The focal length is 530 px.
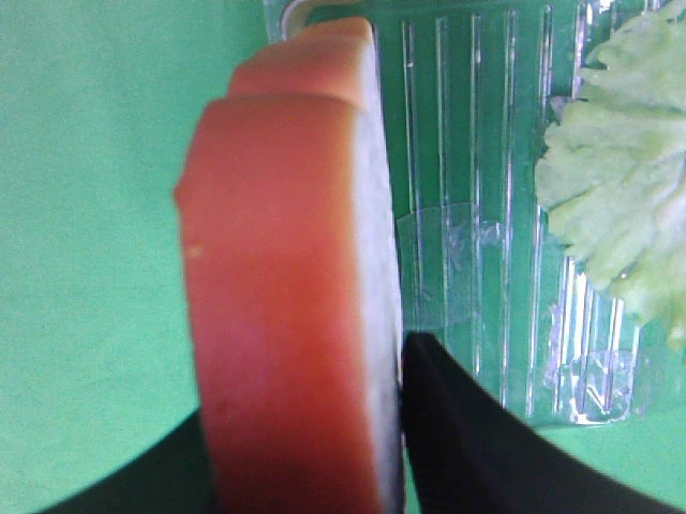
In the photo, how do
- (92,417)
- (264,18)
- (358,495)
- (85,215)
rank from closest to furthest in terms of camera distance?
(358,495)
(264,18)
(85,215)
(92,417)

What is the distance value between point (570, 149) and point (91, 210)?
0.554 ft

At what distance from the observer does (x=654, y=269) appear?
0.186m

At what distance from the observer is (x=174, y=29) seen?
16.8 centimetres

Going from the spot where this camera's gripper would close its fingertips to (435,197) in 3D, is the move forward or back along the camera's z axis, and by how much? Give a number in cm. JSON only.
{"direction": "forward", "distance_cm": 7.0}

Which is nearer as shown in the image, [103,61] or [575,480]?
[575,480]

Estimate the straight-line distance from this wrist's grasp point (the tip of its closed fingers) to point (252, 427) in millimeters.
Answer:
65

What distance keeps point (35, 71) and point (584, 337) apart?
221mm

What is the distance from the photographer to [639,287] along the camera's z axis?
192 mm

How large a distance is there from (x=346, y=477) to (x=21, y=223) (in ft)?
0.574

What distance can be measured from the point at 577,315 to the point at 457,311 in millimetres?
48

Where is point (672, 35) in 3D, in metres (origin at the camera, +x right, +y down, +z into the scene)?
(0.103, -0.062, 0.166)

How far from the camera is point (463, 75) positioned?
176 mm

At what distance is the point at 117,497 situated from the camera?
0.062 metres

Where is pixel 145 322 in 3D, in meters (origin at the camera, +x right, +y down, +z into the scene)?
(-0.075, 0.034, 0.205)

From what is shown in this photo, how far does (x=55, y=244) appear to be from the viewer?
0.631 ft

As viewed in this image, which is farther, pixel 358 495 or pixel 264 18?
pixel 264 18

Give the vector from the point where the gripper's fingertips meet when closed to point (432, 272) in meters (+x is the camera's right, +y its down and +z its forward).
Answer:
(0.035, -0.017, 0.081)

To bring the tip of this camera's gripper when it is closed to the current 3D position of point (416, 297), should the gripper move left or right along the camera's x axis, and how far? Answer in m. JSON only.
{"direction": "right", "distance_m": 0.029}

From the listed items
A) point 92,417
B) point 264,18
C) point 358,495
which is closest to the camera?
point 358,495

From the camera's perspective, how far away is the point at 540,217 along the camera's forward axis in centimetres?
19.5

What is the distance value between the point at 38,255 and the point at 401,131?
0.138m

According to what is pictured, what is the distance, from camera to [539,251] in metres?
0.200

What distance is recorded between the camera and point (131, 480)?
6.6cm

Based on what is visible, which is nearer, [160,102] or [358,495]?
[358,495]

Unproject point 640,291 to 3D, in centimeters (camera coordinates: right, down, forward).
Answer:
(10.8, 2.1, 19.2)

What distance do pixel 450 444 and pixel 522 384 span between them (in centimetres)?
15.0
